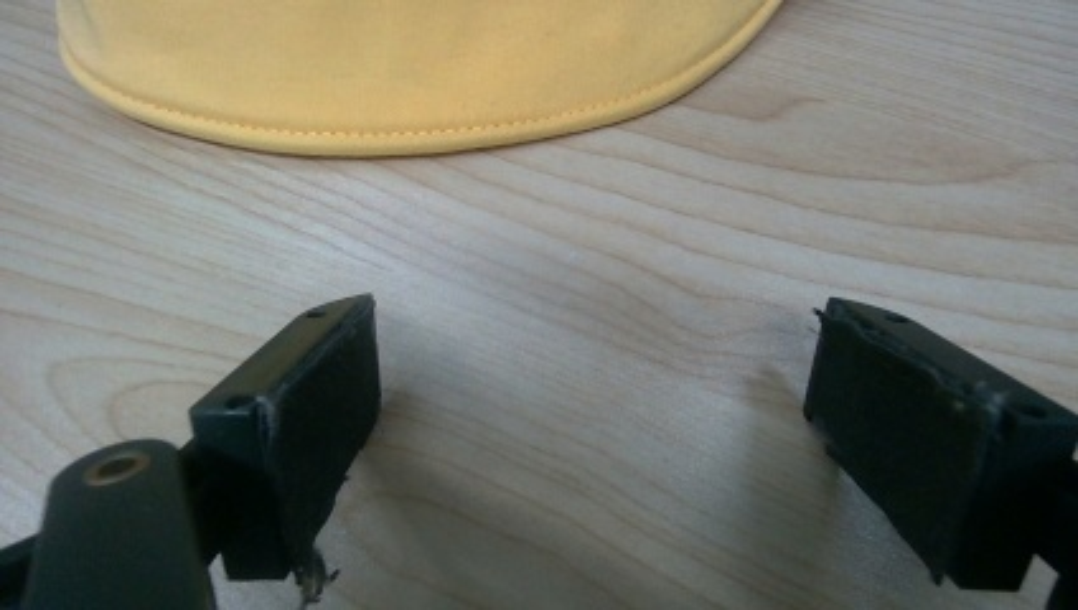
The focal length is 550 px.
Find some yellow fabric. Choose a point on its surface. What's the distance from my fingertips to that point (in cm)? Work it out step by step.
Where the fingertips would meet: pixel (581, 336), depth ≈ 11.2 cm
Yellow fabric: pixel (303, 77), depth ≈ 12.6 cm
Ahead = object depth - fingertip depth = 12.6 - 11.2 = 1.4 cm
Right of the fingertips ≈ -6.2 cm
Down from the fingertips ≈ -5.8 cm
Total distance = √(ahead² + right² + down²) = √(1.4² + (-6.2)² + (-5.8)²) = 8.6 cm
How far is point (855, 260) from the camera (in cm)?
11.7
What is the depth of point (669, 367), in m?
0.106
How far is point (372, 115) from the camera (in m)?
0.126
